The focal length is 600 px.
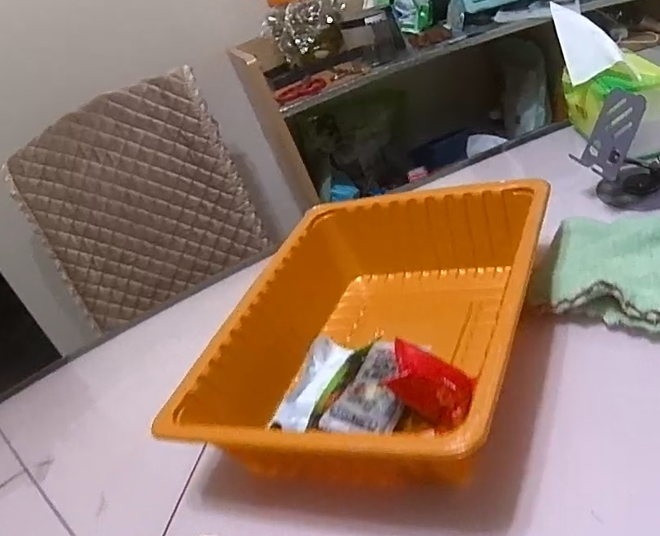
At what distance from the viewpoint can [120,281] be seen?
1.233m

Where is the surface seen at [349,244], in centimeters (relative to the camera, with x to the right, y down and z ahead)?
(1.7, -2.1, 54.5)

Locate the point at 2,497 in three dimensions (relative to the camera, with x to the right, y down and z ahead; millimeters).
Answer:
(-310, 200, 485)

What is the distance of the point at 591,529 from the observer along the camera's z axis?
0.270m

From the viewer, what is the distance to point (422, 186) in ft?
2.236

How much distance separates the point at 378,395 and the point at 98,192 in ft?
3.160

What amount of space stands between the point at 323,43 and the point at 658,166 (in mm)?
819

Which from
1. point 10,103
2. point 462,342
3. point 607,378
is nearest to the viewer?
point 607,378

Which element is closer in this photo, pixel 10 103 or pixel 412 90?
pixel 10 103

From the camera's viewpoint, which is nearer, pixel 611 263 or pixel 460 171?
pixel 611 263

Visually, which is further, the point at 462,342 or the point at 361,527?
the point at 462,342

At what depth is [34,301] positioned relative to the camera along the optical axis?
1453 millimetres

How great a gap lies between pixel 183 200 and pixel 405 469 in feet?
3.207

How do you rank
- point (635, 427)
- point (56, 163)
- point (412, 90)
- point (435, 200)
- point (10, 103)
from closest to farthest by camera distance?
1. point (635, 427)
2. point (435, 200)
3. point (56, 163)
4. point (10, 103)
5. point (412, 90)

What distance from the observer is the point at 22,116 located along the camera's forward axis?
127.8 centimetres

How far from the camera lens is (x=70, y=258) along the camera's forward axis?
1.191 meters

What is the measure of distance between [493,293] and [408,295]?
0.074 metres

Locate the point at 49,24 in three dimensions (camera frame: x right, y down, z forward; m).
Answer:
(-0.616, -0.584, 1.217)

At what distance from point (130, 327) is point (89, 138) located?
2.067 ft

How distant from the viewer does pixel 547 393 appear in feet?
1.181

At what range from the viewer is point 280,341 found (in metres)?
0.466

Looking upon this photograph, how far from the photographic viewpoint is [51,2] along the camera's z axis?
119.9 cm

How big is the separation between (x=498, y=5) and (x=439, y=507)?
1.055 metres
